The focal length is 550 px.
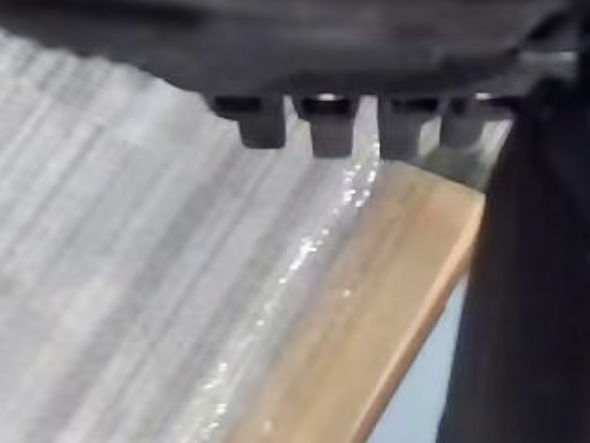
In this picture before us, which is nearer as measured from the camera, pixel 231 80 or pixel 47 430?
pixel 231 80

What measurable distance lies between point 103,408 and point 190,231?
9.95 inches

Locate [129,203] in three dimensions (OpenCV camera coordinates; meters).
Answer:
(-0.190, -0.023, 0.681)

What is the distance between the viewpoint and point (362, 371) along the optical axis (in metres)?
0.627

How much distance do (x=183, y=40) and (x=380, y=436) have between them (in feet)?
1.883

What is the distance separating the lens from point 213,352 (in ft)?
2.667

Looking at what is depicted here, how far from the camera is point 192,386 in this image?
81.9 centimetres

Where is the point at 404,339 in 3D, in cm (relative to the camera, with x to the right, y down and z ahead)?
(11.7, 12.5, 59.3)

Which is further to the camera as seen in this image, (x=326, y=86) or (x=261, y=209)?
(x=261, y=209)

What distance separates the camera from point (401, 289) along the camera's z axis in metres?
0.619

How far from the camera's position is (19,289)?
67.5 centimetres

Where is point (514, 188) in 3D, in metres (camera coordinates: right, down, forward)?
(0.024, -0.003, 0.058)

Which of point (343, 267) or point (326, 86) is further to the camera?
point (343, 267)

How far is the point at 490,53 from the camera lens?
0.057 m

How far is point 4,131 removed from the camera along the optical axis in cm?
60.9

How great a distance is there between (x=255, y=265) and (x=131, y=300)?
0.524 feet

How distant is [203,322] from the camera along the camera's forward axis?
2.580ft

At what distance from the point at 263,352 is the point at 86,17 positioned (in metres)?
0.744

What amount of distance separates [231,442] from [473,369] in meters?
0.777

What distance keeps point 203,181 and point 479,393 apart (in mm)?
658

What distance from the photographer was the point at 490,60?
0.058 m
